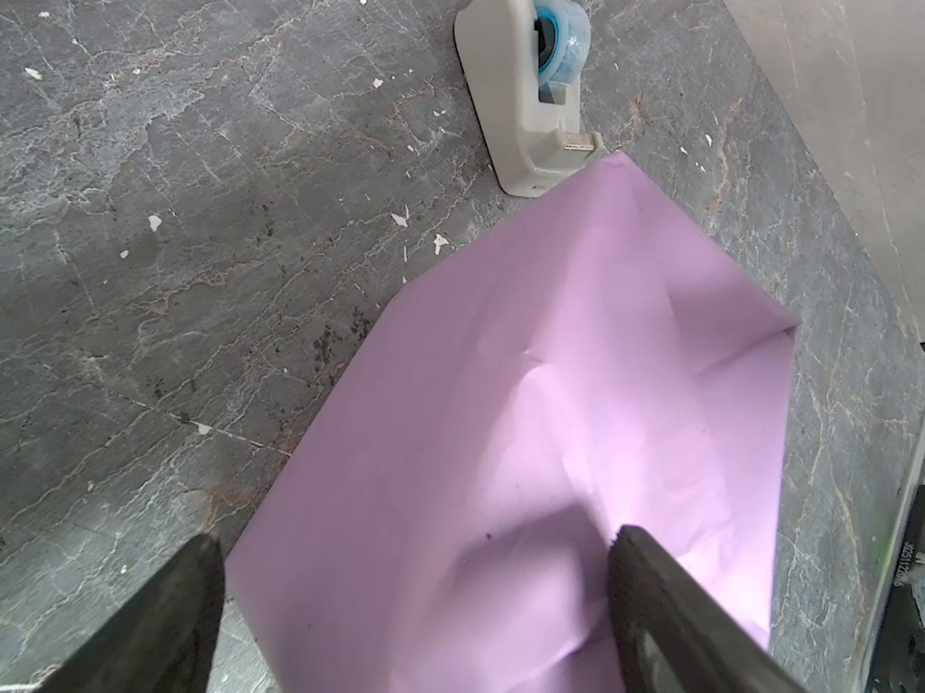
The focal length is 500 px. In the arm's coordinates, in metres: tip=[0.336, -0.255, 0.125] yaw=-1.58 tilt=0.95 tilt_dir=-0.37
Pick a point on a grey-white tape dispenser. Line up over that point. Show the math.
Grey-white tape dispenser: pixel (526, 87)
Spot straight below the gripper: (412, 569)
Offset right in the picture ≈ 0.108 m
Offset up in the picture ≈ 0.211 m
Picture right, in the arm's axes = (cos(yaw), sin(yaw)) = (cos(-1.58), sin(-1.58)) = (-0.009, -1.000)
Picture up, in the arm's axes = (-sin(yaw), cos(yaw)) = (1.000, -0.009)
Move = offset right * picture right + offset up * picture up = 0.108 * (-0.009, -1.000) + 0.211 * (1.000, -0.009) = (0.210, -0.110) m
New position = tip + move = (0.336, -0.255) + (0.210, -0.110) = (0.546, -0.365) m
Distance to move = sqrt(0.210^2 + (-0.110)^2) = 0.237 m
Lined up to begin with (within 0.02 m)? 0.237 >= 0.02, so no
